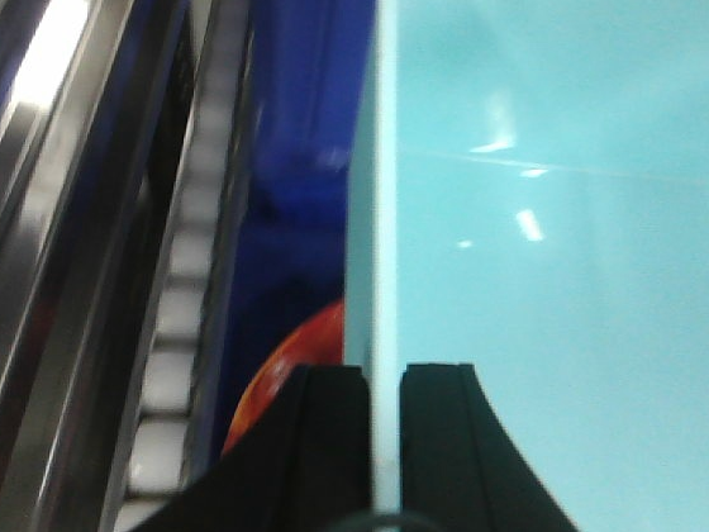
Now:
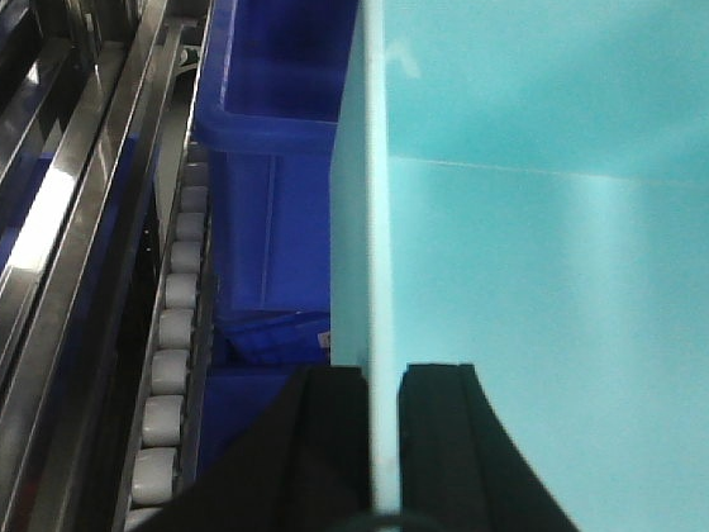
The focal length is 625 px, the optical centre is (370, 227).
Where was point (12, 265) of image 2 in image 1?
[20, 79]
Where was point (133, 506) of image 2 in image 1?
[156, 348]
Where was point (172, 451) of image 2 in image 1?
[199, 295]
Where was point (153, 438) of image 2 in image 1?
[178, 280]
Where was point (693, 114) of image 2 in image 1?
out of view
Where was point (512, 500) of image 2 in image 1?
on the gripper
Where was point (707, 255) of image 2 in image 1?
out of view
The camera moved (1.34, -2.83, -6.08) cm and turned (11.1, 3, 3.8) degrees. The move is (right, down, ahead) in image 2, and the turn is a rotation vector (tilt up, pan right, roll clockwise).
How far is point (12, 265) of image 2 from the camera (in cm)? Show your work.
Match in image 1: (20, 79)
Lens distortion: small
Without the rotation = (20, 79) rotated by (-11.1, -3, -3.8) degrees = (-21, 225)
Disparity in y = 225 - 265 = -40 px
Pixels from centre = 225 - 227 = -2 px
Depth = (focal length * move down - pixels from centre * move ahead) / disparity = (625 * (-2.83) - (-2) * (-6.08)) / (-40) = (-1768.75 - 12.16) / (-40) = -1780.91 / (-40) = 44.5 cm
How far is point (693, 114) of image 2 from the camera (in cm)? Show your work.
Match in image 1: out of view, so can't triangulate
Estimated depth ~ 25.0 cm
